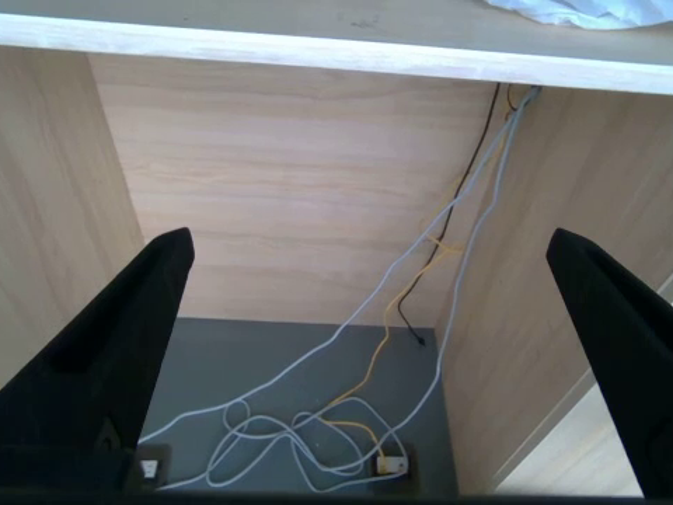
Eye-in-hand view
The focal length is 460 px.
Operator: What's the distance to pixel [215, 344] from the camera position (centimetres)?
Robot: 135.5 cm
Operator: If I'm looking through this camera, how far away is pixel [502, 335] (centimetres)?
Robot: 93.0 cm
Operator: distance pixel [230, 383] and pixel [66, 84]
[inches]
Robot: 31.8 in
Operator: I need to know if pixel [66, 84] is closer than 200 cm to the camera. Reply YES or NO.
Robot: YES
